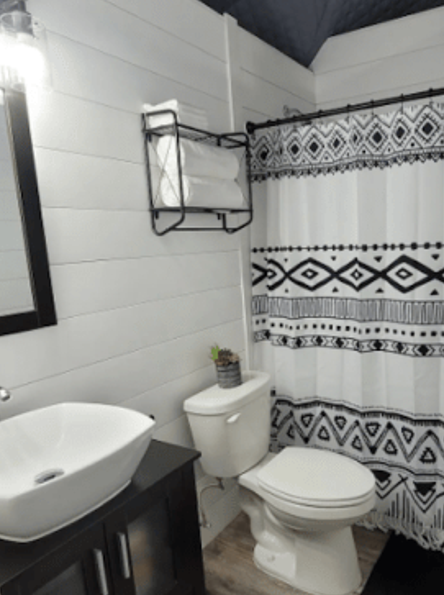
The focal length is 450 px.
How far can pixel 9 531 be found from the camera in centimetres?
94

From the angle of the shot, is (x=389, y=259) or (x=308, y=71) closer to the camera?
(x=389, y=259)

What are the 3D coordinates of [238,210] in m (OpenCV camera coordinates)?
(0.08, -0.36, 1.90)

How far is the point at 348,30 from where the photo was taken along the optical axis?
7.49 ft

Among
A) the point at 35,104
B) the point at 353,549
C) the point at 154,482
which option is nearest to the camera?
the point at 154,482

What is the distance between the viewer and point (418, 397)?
1.77 meters

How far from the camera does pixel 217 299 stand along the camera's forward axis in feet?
6.64

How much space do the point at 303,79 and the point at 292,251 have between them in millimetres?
1010

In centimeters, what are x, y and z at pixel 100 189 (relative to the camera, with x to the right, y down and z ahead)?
(-38, -35, 156)

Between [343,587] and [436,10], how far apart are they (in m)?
2.54

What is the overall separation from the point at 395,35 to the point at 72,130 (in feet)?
5.41

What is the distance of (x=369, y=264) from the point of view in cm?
184

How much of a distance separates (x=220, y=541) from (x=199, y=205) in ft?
4.85

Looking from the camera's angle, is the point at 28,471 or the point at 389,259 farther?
the point at 389,259

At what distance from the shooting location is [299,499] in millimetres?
1566

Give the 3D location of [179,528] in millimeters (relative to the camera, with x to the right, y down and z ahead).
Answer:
(-107, 628, 1231)

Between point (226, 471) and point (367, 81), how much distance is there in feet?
6.59

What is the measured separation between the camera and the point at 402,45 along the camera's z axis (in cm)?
213

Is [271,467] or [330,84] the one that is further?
[330,84]

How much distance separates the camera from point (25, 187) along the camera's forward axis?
1370 mm

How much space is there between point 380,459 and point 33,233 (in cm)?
162

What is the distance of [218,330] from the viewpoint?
2.04 meters

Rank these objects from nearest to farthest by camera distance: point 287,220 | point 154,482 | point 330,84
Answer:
point 154,482 < point 287,220 < point 330,84
